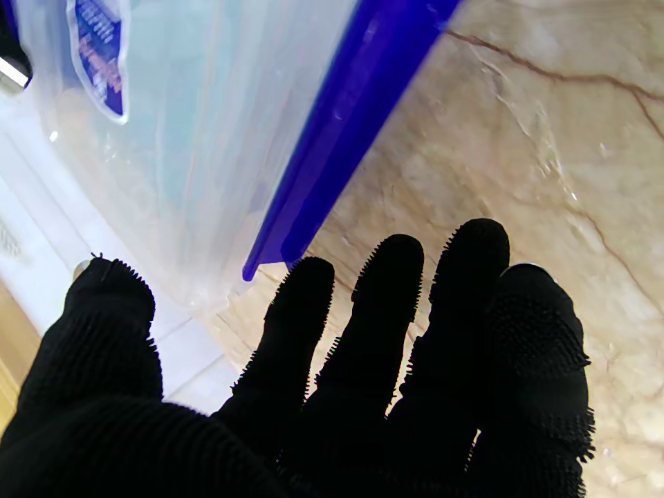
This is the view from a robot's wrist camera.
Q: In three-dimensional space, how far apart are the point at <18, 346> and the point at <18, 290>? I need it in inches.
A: ~2.1 in
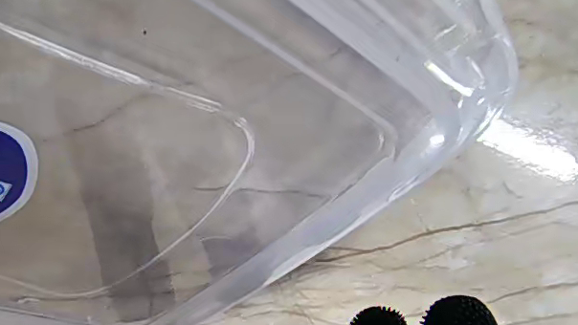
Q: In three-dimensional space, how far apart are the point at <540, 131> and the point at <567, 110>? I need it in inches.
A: ~0.3 in
